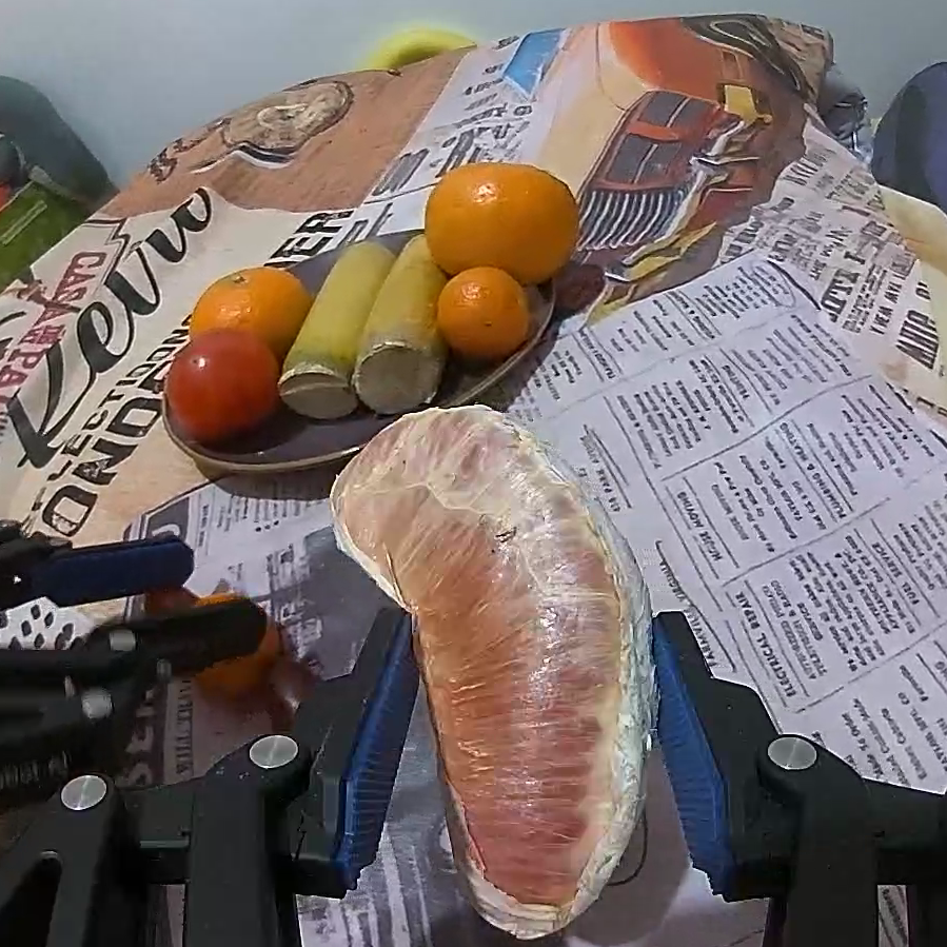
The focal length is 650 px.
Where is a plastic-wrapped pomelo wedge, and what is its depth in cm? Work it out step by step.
Location: (459, 512)
Edge pixels: (426, 693), (649, 611)
Size in pixels = √((649 − 426)² + (693 − 611)²) = 238 px
Real size ≈ 4.1 cm
Distance from the camera = focal length × real size ÷ size in pixels = 650 × 4.1 ÷ 238 = 11.2 cm
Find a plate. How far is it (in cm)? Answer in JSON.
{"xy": [290, 441], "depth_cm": 25.8}
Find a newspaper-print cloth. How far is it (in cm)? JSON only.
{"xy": [782, 336], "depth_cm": 23.9}
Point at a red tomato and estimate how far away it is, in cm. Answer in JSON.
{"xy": [219, 389], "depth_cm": 23.2}
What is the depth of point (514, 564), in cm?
11.0
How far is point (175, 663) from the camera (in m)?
0.14
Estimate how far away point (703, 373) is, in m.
0.24
